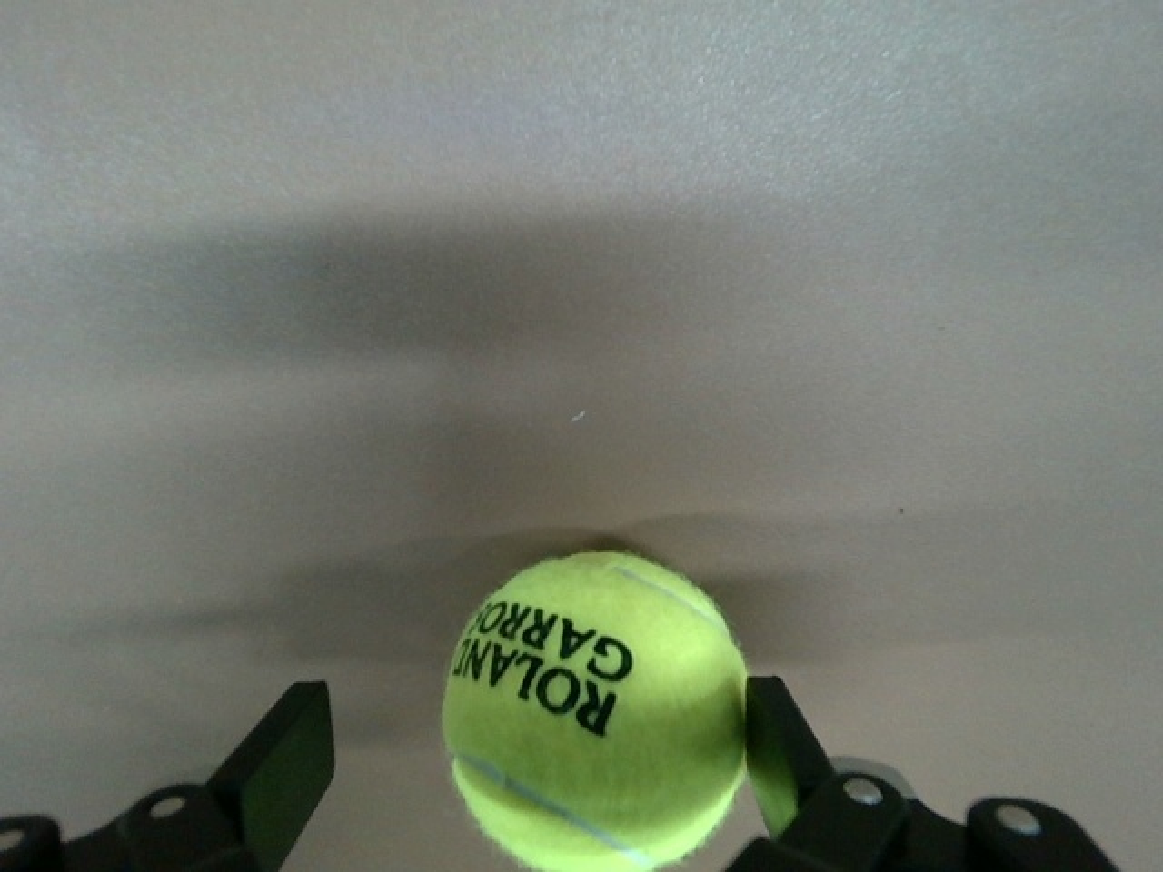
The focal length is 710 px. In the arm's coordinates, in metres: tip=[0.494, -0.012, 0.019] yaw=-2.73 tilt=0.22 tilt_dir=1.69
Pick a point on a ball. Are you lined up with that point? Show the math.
Ball: pixel (598, 703)
Going straight down, the gripper lands at: (539, 694)
Offset right in the picture ≈ 0.015 m
Offset up in the picture ≈ 0.022 m
Picture right, in the arm's axes = (cos(yaw), sin(yaw)) = (cos(-2.73), sin(-2.73)) = (-0.916, -0.400)
Picture up, in the arm's axes = (-sin(yaw), cos(yaw)) = (0.400, -0.916)
Move = offset right * picture right + offset up * picture up = 0.015 * (-0.916, -0.400) + 0.022 * (0.400, -0.916) = (-0.005, -0.026) m
New position = tip + move = (0.494, -0.012) + (-0.005, -0.026) = (0.489, -0.038) m
Distance to move = sqrt((-0.005)^2 + (-0.026)^2) = 0.026 m
Lined up (within 0.02 m)? 0.026 >= 0.02, so no
